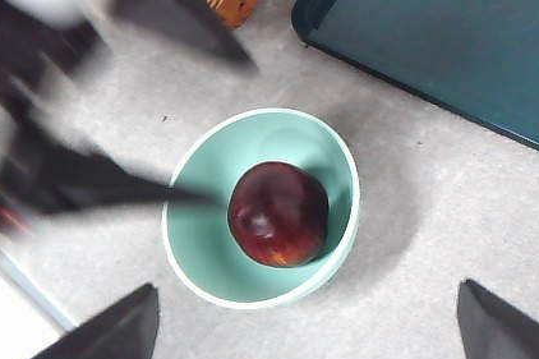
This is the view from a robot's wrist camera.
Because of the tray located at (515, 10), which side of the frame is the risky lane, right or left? Right
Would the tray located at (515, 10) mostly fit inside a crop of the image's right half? Yes
